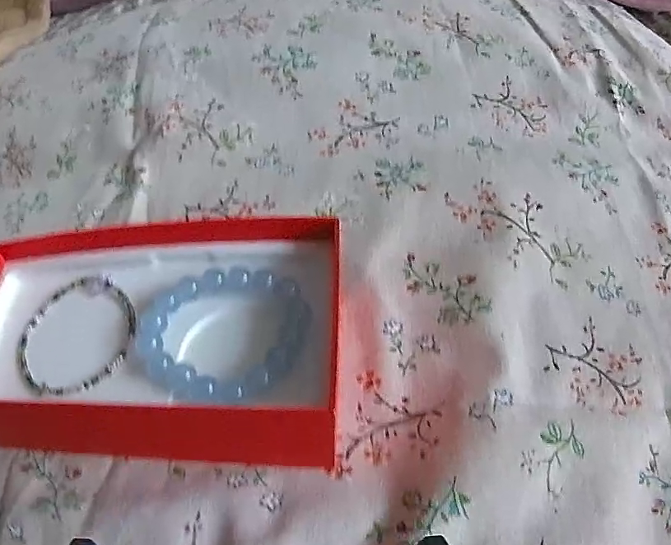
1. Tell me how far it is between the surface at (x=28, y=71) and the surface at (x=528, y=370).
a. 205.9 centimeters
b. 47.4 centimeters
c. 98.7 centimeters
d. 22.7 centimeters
b
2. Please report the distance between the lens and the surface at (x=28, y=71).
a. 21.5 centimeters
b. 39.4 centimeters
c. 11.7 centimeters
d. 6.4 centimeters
b
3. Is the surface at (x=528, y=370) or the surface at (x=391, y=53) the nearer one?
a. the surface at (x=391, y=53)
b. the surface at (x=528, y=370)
b
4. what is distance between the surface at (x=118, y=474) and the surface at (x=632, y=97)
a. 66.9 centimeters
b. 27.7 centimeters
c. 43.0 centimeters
c
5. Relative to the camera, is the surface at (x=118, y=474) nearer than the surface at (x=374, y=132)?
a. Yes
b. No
a
